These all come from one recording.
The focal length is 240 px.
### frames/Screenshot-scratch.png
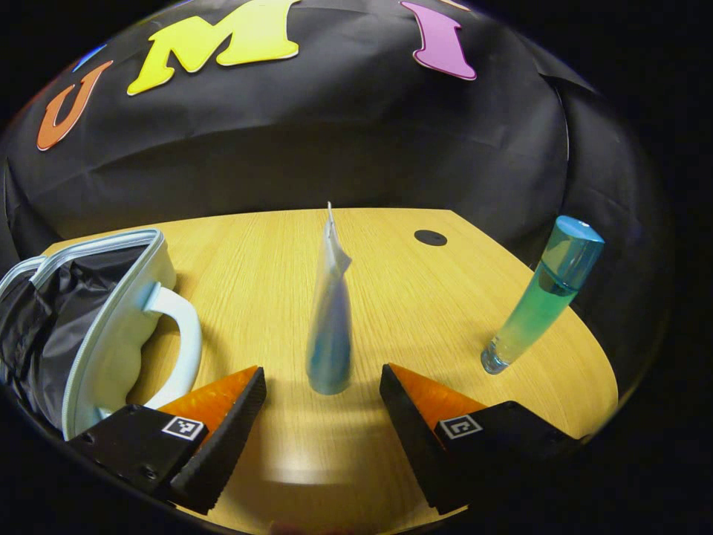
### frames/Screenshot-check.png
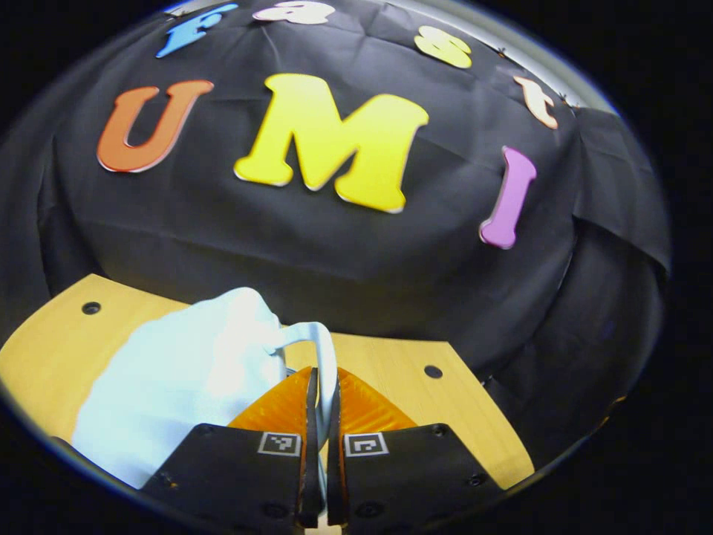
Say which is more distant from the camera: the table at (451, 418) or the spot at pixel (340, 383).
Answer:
The table at (451, 418)
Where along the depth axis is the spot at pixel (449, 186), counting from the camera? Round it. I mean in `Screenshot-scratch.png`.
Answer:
Roughly 44 cm
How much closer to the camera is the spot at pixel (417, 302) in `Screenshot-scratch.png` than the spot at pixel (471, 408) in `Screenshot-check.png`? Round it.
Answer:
18 cm
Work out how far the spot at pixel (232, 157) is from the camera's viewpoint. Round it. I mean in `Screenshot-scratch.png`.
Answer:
Roughly 31 cm
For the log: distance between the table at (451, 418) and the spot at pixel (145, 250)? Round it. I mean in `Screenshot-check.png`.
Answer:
Roughly 78 cm
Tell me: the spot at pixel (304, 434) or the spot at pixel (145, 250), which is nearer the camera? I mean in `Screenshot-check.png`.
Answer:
The spot at pixel (304, 434)
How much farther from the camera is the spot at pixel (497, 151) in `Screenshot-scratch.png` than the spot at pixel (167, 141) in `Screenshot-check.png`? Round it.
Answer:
10 cm
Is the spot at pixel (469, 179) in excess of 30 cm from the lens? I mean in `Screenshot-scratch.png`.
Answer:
Yes
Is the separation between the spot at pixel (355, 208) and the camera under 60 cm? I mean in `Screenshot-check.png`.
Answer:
Yes
